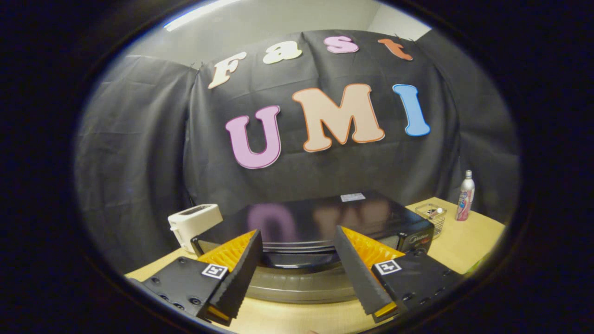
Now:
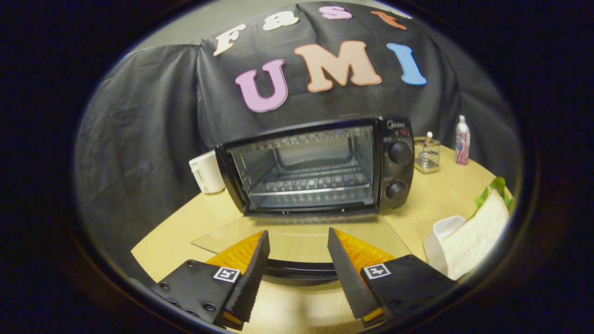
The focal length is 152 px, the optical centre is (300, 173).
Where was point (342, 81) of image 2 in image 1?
[342, 139]
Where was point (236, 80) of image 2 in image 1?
[227, 126]
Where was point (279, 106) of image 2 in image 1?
[270, 164]
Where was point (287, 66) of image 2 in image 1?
[283, 115]
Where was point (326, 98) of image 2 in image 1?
[322, 158]
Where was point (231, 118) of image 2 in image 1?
[218, 169]
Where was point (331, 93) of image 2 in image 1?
[329, 152]
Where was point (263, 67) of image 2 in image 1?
[257, 113]
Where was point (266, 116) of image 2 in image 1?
[255, 174]
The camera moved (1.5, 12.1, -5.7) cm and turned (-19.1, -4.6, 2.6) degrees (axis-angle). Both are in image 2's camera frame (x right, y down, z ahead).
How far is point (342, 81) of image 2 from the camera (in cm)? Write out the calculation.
Match in image 1: (342, 139)
Lens distortion: too large to triangulate
Depth: about 55.5 cm
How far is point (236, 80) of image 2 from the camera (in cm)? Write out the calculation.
Match in image 1: (227, 126)
Lens distortion: too large to triangulate
Depth: about 65.6 cm
